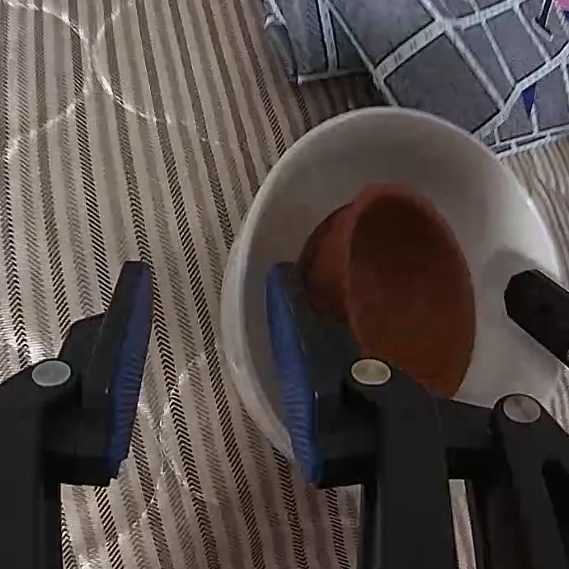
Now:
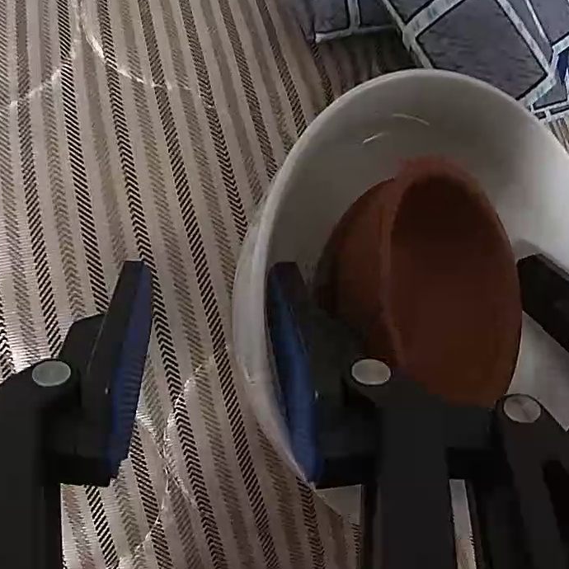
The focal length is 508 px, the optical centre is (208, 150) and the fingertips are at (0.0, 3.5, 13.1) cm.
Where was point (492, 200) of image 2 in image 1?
[450, 223]
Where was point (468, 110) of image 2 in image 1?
[427, 143]
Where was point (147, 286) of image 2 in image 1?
[146, 290]
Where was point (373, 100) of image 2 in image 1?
[340, 133]
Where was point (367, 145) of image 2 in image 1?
[335, 173]
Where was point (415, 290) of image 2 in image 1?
[376, 301]
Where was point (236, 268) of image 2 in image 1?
[223, 278]
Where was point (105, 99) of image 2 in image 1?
[113, 131]
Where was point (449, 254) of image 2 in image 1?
[408, 270]
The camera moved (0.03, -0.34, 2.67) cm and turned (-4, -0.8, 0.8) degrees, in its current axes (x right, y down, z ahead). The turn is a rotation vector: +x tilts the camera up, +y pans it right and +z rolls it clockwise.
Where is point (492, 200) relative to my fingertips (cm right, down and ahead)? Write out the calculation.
Match in image 1: (450, 223)
Lens distortion: too large to triangulate
Depth by eye: about 14.5 cm
Right of the camera: about 9.2 cm
Down from the camera: about 1.6 cm
From the fingertips = (right, down, depth) - fingertips = (9.2, 1.6, 14.5) - (0.0, 3.5, 13.1) = (9.2, -1.9, 1.4) cm
Would closing now pinch that exact spot? no
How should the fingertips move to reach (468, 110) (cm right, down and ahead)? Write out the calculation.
Match in image 1: (427, 143)
Lens distortion: too large to triangulate
Depth by eye: about 13.4 cm
Right of the camera: about 7.6 cm
Down from the camera: about -1.2 cm
From the fingertips = (right, down, depth) - fingertips = (7.6, -1.2, 13.4) - (0.0, 3.5, 13.1) = (7.6, -4.7, 0.3) cm
Would closing now pinch that exact spot? no
